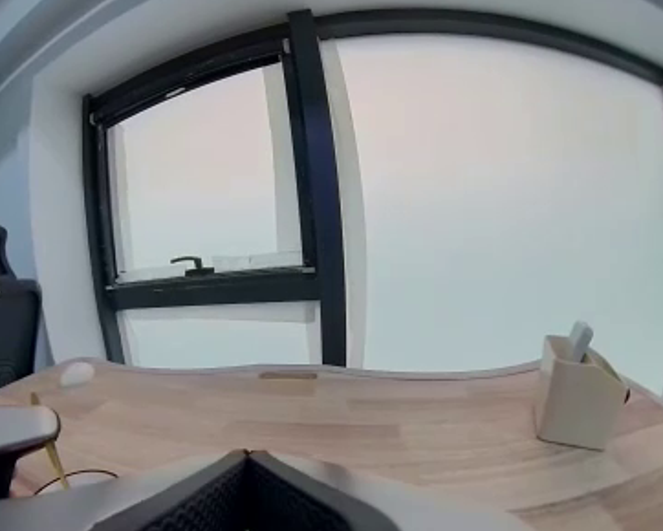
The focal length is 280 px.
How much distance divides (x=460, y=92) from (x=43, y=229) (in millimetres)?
1415

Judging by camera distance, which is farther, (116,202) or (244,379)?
(116,202)

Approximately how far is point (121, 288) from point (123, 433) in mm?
769

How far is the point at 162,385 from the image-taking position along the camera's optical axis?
1.445ft

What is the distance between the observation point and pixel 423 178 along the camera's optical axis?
854 mm

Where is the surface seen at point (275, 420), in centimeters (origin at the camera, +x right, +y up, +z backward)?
(-7.3, -22.2, -35.3)

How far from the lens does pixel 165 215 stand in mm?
886

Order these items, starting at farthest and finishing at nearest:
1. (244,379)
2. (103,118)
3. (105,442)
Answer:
(103,118), (244,379), (105,442)

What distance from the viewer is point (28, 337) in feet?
1.620

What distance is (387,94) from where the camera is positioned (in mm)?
849

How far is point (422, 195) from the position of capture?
85.5 centimetres

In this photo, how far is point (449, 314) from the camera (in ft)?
2.831

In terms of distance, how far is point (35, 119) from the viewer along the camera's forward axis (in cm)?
56.6

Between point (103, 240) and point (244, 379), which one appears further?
point (103, 240)

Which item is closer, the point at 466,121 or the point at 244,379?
the point at 244,379

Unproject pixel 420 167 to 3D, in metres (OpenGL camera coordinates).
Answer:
(0.273, 0.296, -0.852)

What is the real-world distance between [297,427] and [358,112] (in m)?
0.880

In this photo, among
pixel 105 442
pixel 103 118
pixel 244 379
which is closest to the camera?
pixel 105 442

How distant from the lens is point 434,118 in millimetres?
846

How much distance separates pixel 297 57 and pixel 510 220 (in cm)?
79.8

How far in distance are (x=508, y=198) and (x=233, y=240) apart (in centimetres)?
88.1

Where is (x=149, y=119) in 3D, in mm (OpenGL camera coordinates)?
(-656, 592, -871)

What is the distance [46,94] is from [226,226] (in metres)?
0.864
